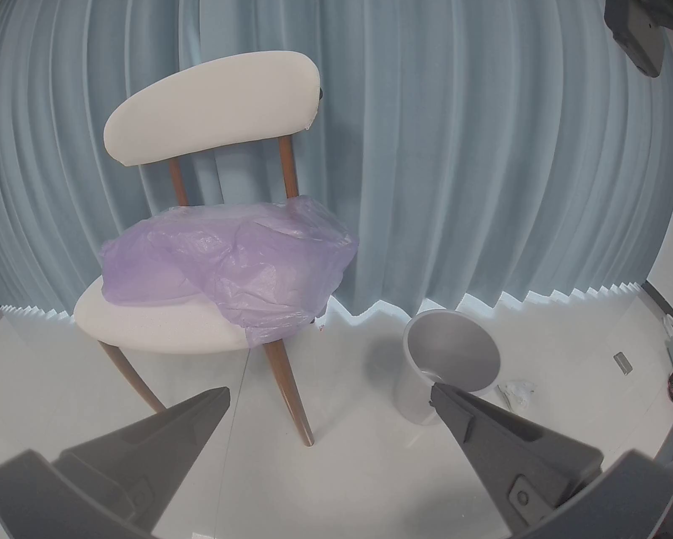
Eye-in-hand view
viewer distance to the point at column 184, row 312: 8.2 inches
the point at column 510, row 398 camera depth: 18.4 inches
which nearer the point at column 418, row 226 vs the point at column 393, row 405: the point at column 393, row 405
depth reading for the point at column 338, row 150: 21.6 inches
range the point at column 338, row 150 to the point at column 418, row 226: 12.3 inches
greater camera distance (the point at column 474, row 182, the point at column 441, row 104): the point at column 474, row 182
